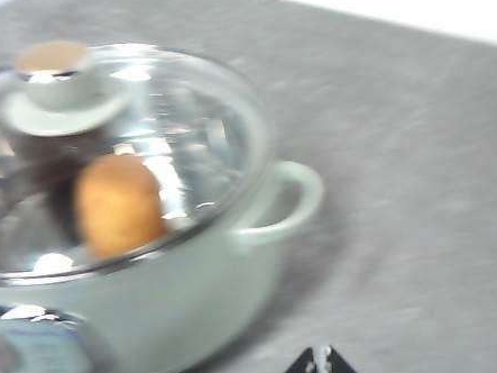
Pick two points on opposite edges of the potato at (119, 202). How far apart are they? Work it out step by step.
Physical size ≈ 5.8 cm
Endpoints: (75, 215), (158, 192)
Apparent size = √((158 - 75)² + (215 - 192)²) = 86 px
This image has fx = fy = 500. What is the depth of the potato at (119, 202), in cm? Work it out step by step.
Distance from the camera = focal length × physical size / apparent size = 500 × 5.8 / 86 = 33.7 cm
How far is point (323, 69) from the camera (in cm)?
65.4
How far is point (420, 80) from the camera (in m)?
0.632
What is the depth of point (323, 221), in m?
0.472
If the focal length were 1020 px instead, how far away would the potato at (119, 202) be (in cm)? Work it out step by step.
Distance from the camera = focal length × physical size / apparent size = 1020 × 5.8 / 86 = 68.8 cm
